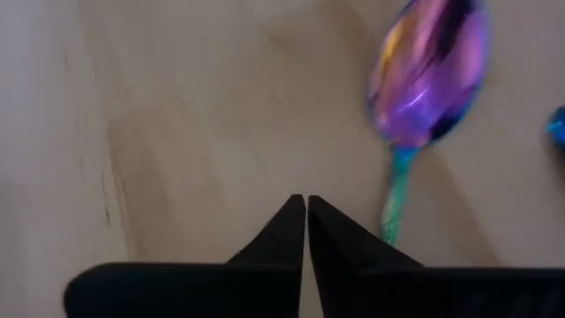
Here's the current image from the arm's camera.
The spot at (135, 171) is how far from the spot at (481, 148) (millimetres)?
155

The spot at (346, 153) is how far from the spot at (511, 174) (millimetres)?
69

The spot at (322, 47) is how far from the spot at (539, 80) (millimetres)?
99

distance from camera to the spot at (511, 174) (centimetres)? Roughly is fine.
12

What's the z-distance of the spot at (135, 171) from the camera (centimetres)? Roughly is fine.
13

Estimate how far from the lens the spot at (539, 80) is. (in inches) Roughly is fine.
5

